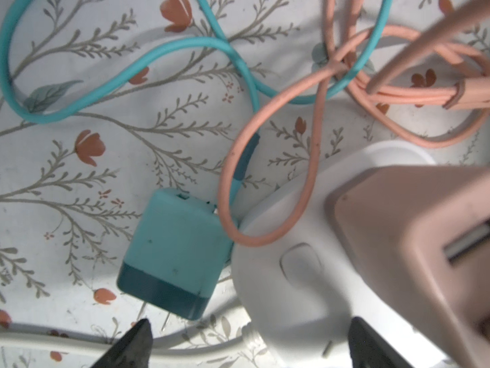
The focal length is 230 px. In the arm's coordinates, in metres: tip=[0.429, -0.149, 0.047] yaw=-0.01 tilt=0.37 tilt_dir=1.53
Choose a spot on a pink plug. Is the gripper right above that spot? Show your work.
Pink plug: at (432, 262)
Going straight down, the gripper lands at: (246, 325)
Error right in the picture: about 0.038 m
Error up in the picture: about 0.044 m
Picture right, in the arm's axes = (cos(yaw), sin(yaw)) = (cos(-0.01), sin(-0.01)) = (1.000, -0.010)
Picture up, in the arm's axes = (-sin(yaw), cos(yaw)) = (0.010, 1.000)
Move = error right * picture right + error up * picture up = 0.038 * (1.000, -0.010) + 0.044 * (0.010, 1.000) = (0.038, 0.044) m
New position = tip + move = (0.429, -0.149) + (0.038, 0.044) = (0.467, -0.105) m
Distance to move = sqrt(0.038^2 + 0.044^2) = 0.058 m
Lined up (within 0.02 m)? 0.058 >= 0.02, so no
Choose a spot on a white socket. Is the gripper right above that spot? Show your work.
White socket: at (275, 297)
Going straight down, the gripper lands at: (246, 325)
Error right in the picture: about 0.012 m
Error up in the picture: about 0.013 m
Picture right, in the arm's axes = (cos(yaw), sin(yaw)) = (cos(-0.01), sin(-0.01)) = (1.000, -0.010)
Picture up, in the arm's axes = (-sin(yaw), cos(yaw)) = (0.010, 1.000)
Move = error right * picture right + error up * picture up = 0.012 * (1.000, -0.010) + 0.013 * (0.010, 1.000) = (0.012, 0.013) m
New position = tip + move = (0.429, -0.149) + (0.012, 0.013) = (0.441, -0.136) m
Distance to move = sqrt(0.012^2 + 0.013^2) = 0.018 m
Lined up (within 0.02 m)? 0.018 < 0.02, so yes
